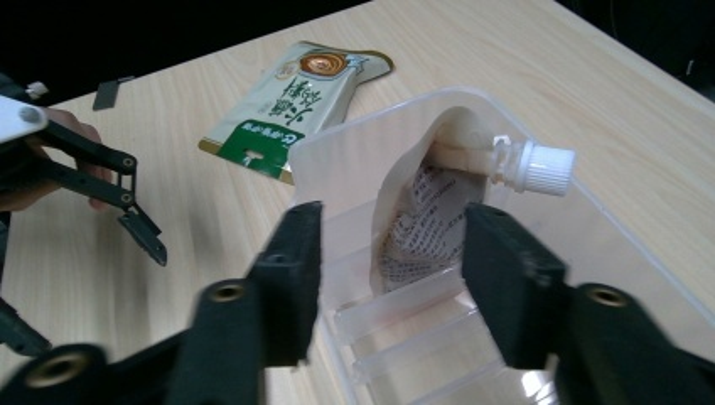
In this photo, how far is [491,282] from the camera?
0.281 ft

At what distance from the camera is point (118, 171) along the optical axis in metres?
0.229

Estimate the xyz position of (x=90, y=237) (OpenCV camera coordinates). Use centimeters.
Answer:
(-22.0, 2.9, 30.0)

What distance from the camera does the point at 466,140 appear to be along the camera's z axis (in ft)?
0.443

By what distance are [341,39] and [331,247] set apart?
29.4cm

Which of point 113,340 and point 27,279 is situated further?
point 27,279

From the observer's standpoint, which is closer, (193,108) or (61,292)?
(61,292)

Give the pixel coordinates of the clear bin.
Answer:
[641,253]

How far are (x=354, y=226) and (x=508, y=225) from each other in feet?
0.467

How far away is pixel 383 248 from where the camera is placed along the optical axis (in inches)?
6.25

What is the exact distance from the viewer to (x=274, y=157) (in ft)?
1.059

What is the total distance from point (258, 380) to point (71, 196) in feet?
1.212

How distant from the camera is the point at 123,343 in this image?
0.249 metres

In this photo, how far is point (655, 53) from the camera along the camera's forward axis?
3.463 feet

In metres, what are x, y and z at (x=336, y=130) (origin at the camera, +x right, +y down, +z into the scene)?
(-0.012, -0.042, 0.216)

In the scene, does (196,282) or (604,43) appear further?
(604,43)

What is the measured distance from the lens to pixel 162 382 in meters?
0.062

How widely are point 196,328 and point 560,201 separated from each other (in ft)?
0.627
